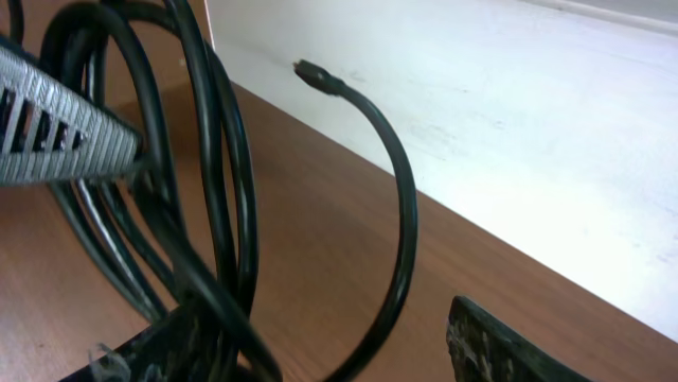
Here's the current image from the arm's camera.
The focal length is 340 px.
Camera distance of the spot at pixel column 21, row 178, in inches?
About 4.2 inches.
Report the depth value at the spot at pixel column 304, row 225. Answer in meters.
About 0.610 meters.
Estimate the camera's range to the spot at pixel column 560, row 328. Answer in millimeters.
About 495 millimeters.
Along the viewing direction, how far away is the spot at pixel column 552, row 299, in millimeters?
About 528 millimeters.
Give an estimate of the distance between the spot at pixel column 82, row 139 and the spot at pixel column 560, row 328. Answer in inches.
About 23.7 inches.
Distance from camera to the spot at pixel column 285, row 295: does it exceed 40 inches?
Nope.
